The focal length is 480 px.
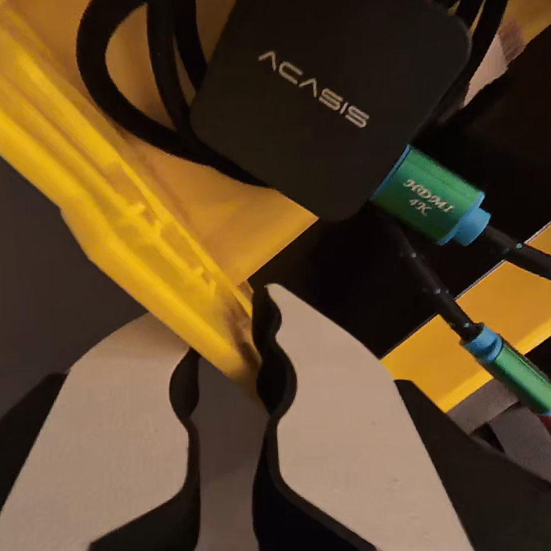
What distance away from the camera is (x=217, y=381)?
0.850 feet

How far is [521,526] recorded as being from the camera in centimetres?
6.7

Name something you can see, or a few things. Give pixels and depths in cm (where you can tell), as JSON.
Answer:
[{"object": "yellow plastic bin", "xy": [12, 54]}, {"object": "green HDMI plug", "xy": [428, 198], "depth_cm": 14.7}, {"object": "black square HDMI switch", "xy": [320, 78], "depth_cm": 14.0}]

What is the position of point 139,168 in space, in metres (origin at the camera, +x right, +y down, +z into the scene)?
(-0.044, -0.033, 0.152)

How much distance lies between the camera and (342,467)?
0.07 m

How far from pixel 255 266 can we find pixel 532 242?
0.20 m

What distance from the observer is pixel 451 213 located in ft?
0.48

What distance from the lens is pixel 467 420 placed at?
0.44m

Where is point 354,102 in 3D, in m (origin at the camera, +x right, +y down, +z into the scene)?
(0.021, -0.047, 0.141)

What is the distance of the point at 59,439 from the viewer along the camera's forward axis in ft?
0.24

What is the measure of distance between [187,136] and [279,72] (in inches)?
1.36

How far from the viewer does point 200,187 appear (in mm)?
182

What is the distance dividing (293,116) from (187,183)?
0.05 meters

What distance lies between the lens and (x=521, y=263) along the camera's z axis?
0.15 metres
